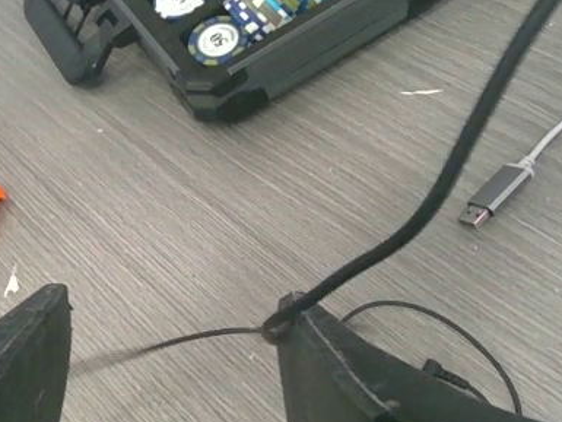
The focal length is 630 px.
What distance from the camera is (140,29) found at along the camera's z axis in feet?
1.366

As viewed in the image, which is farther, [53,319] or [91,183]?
[91,183]

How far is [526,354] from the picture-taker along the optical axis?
0.336 meters

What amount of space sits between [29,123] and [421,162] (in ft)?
0.929

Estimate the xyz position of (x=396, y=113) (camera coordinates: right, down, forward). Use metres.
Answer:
(0.071, -0.062, 0.421)

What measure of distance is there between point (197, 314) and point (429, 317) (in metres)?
0.128

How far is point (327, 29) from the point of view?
0.409 m

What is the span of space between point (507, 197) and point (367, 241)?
0.079 meters

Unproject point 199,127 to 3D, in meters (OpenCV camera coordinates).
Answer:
(-0.058, -0.057, 0.436)

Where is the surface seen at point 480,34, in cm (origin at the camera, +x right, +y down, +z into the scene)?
(12.9, -11.6, 44.3)

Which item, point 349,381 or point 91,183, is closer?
point 349,381

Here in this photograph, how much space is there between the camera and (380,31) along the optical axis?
0.441m

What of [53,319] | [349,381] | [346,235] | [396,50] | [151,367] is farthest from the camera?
[396,50]

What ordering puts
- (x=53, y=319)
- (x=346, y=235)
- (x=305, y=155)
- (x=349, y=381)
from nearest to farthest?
(x=349, y=381) < (x=53, y=319) < (x=346, y=235) < (x=305, y=155)

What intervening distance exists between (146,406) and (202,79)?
19.6 cm

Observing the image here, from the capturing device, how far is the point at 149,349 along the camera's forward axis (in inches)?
14.14

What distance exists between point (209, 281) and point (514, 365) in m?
0.168

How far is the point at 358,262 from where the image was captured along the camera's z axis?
0.369 m

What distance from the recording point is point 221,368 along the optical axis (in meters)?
0.349

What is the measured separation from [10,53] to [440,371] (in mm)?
409

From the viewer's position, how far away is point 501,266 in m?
0.361

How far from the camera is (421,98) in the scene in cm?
42.4
